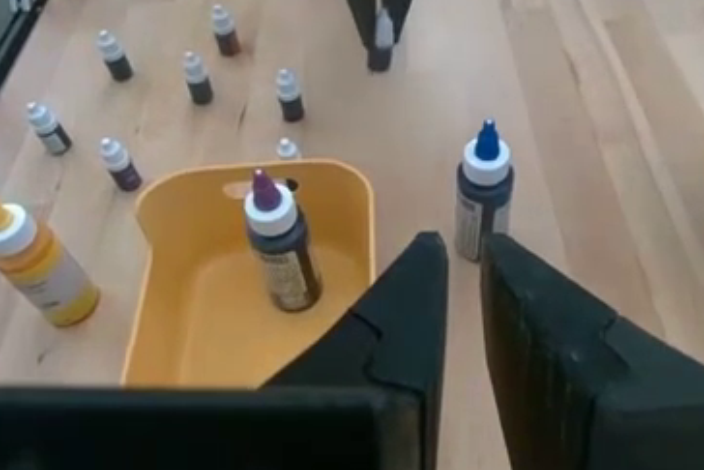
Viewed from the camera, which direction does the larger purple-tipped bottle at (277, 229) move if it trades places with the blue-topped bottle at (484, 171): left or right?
Right.

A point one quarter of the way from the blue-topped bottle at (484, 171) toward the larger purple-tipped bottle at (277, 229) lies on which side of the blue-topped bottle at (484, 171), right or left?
Left.

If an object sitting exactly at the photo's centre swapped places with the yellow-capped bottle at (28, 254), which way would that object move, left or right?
Left.

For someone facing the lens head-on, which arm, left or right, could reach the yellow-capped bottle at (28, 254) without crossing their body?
Right.

